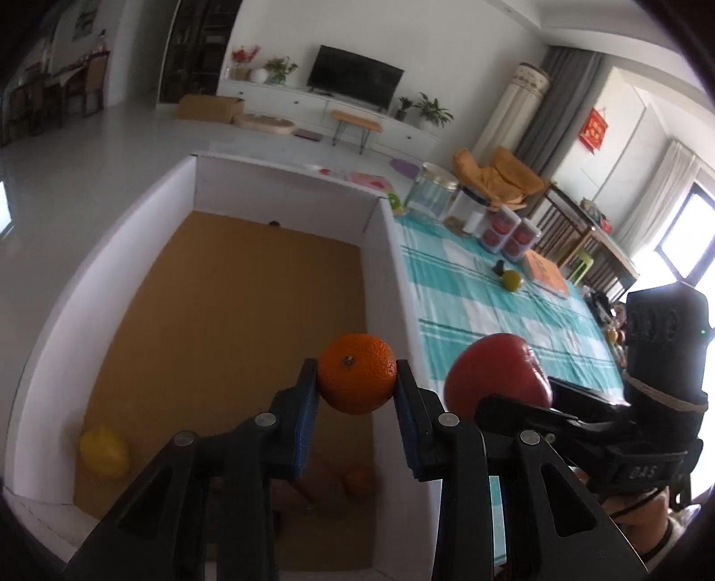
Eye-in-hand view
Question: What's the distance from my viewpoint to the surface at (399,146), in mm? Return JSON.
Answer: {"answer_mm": 2489}

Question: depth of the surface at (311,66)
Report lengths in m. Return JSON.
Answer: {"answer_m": 2.016}

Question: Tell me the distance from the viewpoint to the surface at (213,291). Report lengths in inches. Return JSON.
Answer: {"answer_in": 11.7}

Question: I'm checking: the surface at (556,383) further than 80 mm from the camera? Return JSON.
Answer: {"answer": true}

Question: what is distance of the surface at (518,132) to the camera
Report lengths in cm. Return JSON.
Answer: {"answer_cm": 208.3}

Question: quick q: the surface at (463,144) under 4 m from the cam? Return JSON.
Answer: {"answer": true}

